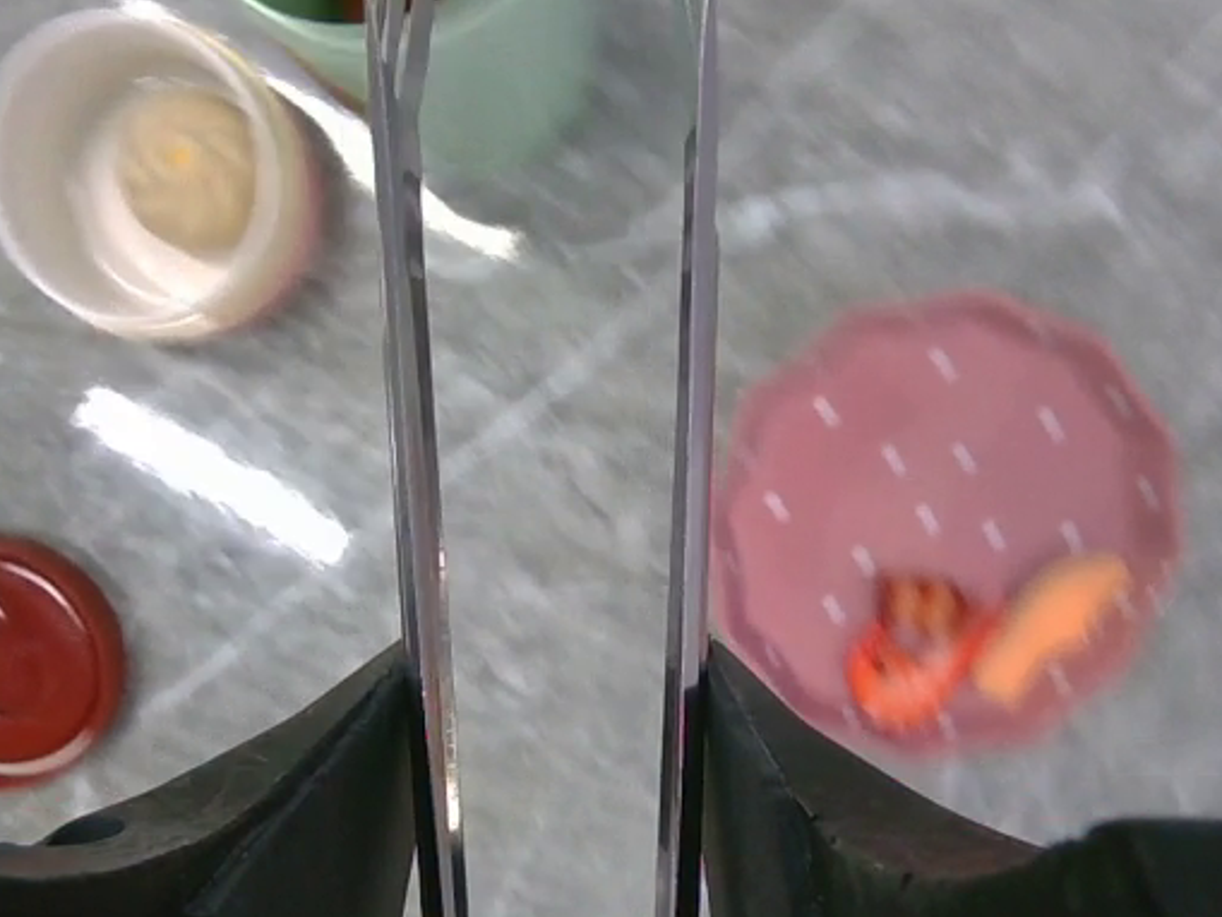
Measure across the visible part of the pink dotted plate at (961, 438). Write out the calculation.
Actual size ≈ 19.1 cm
Edges: (714, 522), (1179, 522)
Size in the image = 1179 − 714 = 465 px
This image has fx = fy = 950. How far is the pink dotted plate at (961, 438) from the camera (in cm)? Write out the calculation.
Depth = focal length × actual size ÷ size in the image = 950 × 19.1 ÷ 465 = 39.0 cm
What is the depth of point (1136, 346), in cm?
39.4
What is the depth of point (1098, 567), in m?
0.394
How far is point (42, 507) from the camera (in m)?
0.420
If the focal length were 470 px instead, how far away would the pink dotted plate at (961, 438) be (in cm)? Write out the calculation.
Depth = focal length × actual size ÷ size in the image = 470 × 19.1 ÷ 465 = 19.3 cm
